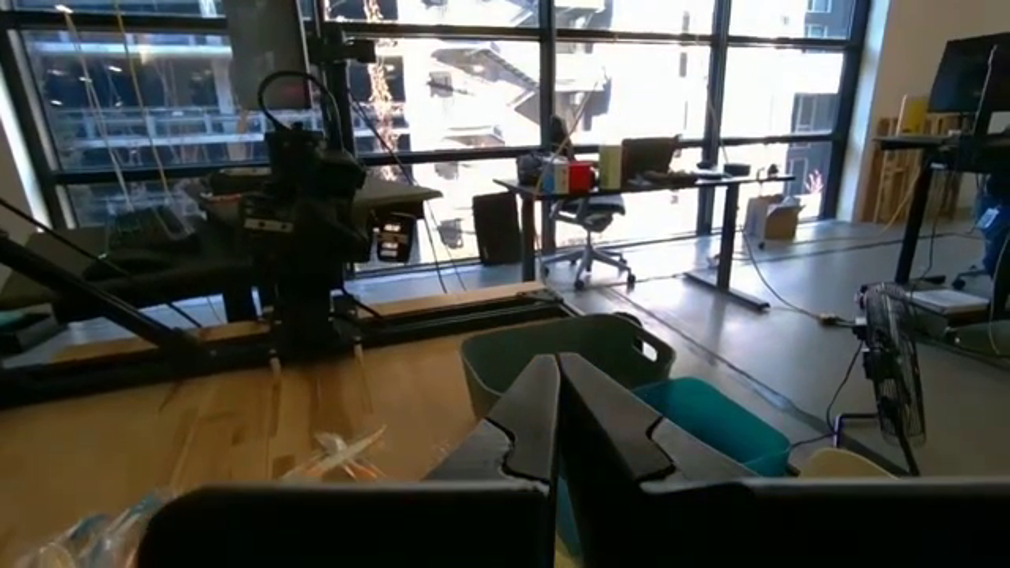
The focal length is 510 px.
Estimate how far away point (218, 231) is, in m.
1.08
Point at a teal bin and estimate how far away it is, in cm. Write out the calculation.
Pixel: (688, 401)
Edge pixels: (660, 383), (786, 464)
Apparent size = √((786 - 660)² + (464 - 383)²) = 150 px
True size ≈ 13.2 cm
Depth = focal length · true size / apparent size = 510 · 13.2 / 150 = 44.9 cm
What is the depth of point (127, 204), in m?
3.15
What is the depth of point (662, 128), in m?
3.95
